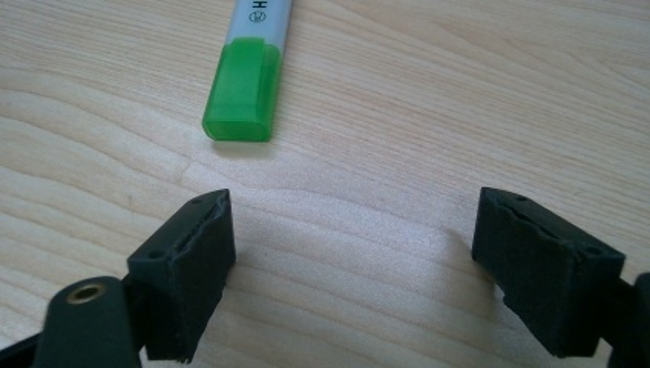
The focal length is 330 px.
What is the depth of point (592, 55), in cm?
15.4
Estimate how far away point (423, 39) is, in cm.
15.8
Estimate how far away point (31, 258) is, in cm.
10.6
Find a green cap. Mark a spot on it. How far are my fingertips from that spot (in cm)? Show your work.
Where the fingertips would meet: at (350, 203), depth ≈ 11.2 cm
Green cap: at (250, 85), depth ≈ 12.2 cm
Forward = object depth - fingertip depth = 12.2 - 11.2 = 1.0 cm
Right of the fingertips ≈ -3.6 cm
Down from the fingertips ≈ -4.3 cm
Total distance = sqrt(forward^2 + right^2 + down^2) = sqrt(1.0^2 + (-3.6)^2 + (-4.3)^2) = 5.7 cm
